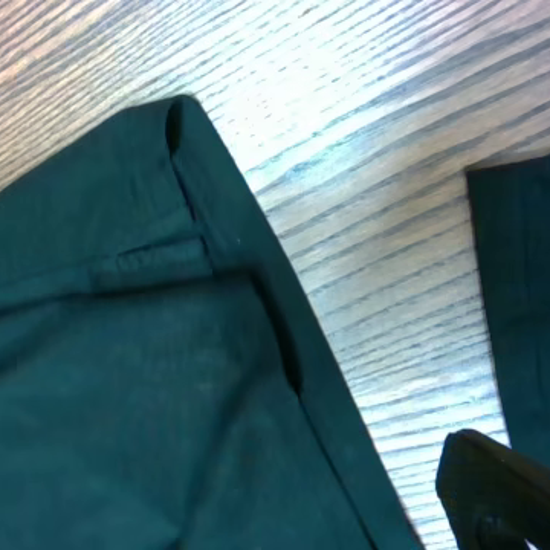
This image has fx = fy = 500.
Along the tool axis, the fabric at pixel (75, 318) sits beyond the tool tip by 15.6 centimeters.
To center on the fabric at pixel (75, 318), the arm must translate left.
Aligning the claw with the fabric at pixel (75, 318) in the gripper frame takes 7.1 centimeters to the left and 5.9 centimeters down.
